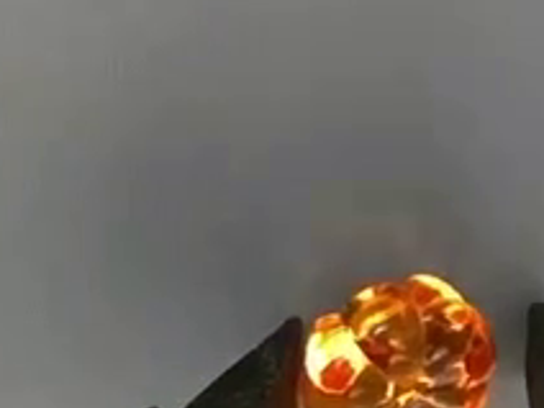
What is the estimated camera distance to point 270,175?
10.2 centimetres

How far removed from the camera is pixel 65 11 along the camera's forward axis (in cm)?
9.7

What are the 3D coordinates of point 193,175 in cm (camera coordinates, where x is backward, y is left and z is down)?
(-10.2, 0.9, -0.3)

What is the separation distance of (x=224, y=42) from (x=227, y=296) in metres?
0.032

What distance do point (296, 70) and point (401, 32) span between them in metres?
0.013

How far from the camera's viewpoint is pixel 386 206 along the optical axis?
10.3 centimetres

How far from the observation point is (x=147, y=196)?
4.06 inches

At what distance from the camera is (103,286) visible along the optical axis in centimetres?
10.6

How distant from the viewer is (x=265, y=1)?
9.7 cm

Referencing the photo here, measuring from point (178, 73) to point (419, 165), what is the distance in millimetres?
31

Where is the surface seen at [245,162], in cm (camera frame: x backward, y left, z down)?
(-10.2, 0.3, -0.5)

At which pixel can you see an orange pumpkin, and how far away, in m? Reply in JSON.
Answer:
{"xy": [393, 365], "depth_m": 0.103}

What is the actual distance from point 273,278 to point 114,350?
0.023 meters

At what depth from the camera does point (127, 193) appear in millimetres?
103

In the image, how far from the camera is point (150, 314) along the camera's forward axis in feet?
0.352
